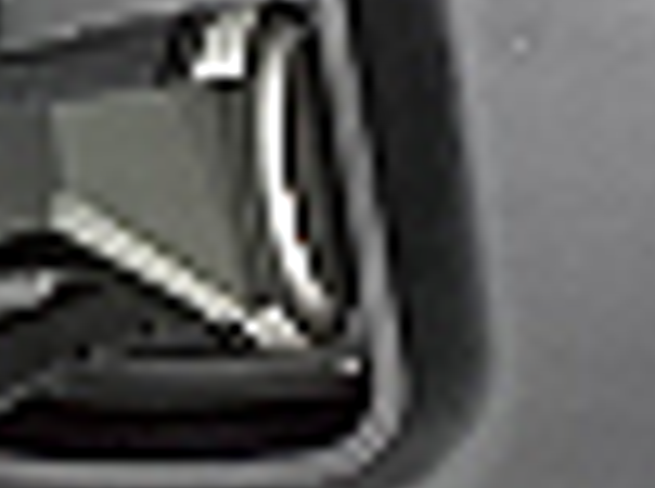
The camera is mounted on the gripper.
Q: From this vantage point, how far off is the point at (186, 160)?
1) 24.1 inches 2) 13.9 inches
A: 2
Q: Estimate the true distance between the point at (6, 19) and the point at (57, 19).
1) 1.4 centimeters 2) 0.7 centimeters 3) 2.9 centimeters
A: 3
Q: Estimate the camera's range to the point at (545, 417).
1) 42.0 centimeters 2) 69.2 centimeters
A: 1
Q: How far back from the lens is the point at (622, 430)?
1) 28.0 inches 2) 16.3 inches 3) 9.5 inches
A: 2
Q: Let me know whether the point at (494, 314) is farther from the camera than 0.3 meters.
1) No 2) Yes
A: 2
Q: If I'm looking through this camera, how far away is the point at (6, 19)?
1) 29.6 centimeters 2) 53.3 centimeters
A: 2
